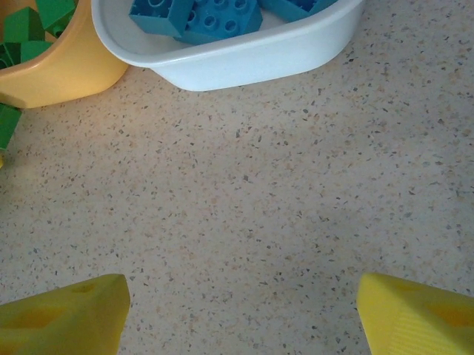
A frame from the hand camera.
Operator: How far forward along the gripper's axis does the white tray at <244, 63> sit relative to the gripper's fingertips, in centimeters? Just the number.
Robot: 10.1
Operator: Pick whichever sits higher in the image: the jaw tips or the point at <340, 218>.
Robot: the point at <340, 218>
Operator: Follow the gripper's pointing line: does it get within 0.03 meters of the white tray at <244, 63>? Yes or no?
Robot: no
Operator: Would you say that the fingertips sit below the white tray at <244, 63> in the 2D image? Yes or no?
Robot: yes
